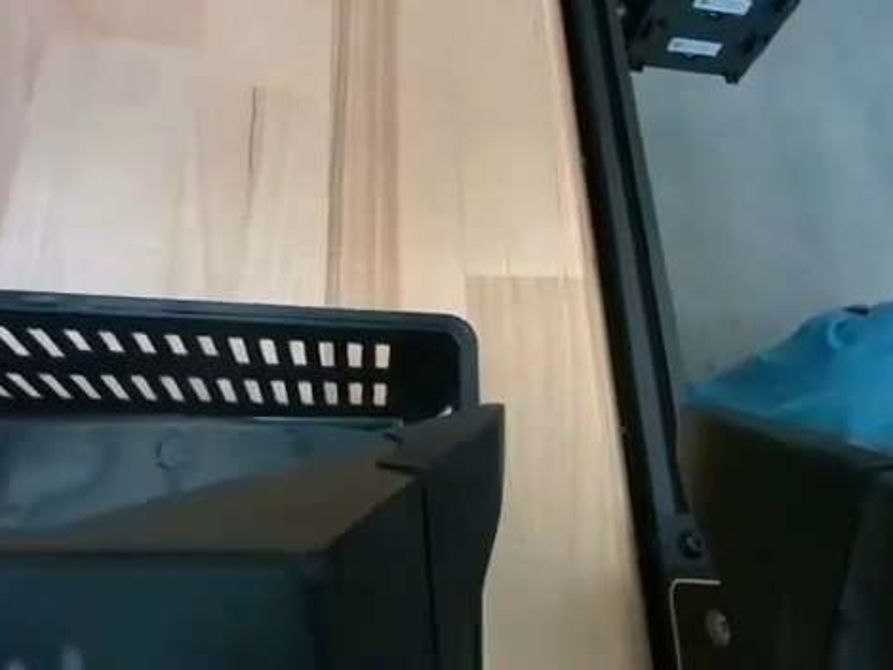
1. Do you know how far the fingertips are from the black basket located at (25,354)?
16.5cm.
